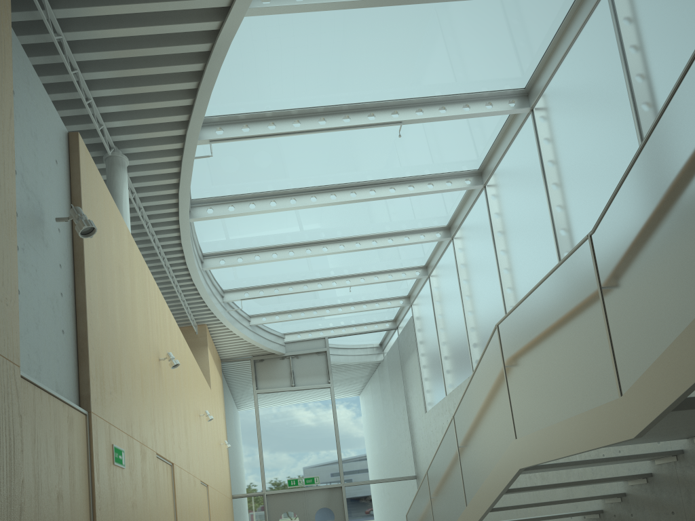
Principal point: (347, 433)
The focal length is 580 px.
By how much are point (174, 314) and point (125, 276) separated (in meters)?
6.21

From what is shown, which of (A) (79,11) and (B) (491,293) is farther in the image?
(B) (491,293)

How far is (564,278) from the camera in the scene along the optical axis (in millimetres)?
3773

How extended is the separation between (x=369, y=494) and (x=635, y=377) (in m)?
11.8

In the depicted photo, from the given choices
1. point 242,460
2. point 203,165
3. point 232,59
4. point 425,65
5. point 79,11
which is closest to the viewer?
point 79,11

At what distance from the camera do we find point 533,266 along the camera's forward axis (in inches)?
296

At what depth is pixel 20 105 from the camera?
3.30 metres

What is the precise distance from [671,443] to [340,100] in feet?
17.0

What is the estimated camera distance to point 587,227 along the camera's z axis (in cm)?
622

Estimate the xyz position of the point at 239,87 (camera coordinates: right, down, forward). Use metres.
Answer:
(-1.17, -3.72, 6.21)

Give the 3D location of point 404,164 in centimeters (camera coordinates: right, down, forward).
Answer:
(82, -385, 827)

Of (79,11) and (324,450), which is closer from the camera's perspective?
(79,11)

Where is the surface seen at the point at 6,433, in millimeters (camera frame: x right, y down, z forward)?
(-1525, 4, 2579)

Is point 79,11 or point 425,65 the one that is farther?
point 425,65

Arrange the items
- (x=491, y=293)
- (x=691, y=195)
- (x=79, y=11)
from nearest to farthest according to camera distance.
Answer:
(x=691, y=195), (x=79, y=11), (x=491, y=293)

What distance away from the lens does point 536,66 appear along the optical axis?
6746mm

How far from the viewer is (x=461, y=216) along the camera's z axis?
9915 millimetres

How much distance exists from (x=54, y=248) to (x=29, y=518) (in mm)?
1807

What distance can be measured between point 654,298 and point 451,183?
6.68 meters

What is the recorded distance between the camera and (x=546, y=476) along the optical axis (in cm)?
767

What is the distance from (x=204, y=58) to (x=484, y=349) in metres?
3.63

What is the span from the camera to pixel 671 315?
2816 mm

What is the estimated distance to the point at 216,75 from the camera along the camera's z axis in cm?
529
